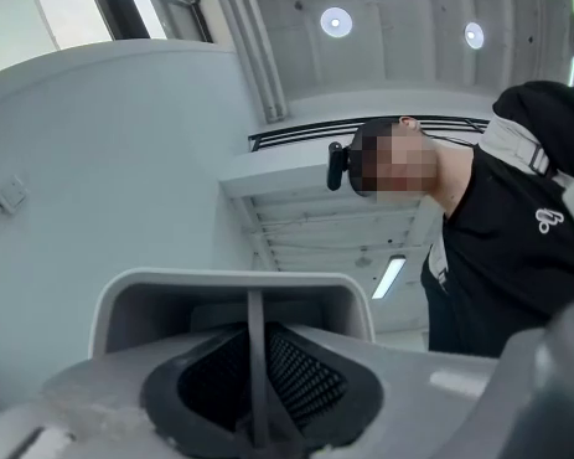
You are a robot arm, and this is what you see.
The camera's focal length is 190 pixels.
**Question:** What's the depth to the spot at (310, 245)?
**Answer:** 2.36 meters

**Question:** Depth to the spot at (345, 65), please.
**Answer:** 2.82 meters

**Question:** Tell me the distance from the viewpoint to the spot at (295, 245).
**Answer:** 2.38 meters

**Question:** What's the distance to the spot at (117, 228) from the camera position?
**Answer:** 0.56 meters

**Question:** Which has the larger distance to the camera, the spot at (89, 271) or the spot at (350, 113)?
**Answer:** the spot at (350, 113)

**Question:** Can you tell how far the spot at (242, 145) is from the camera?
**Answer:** 2.00 meters

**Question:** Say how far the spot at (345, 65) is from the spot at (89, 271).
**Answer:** 4.39 meters

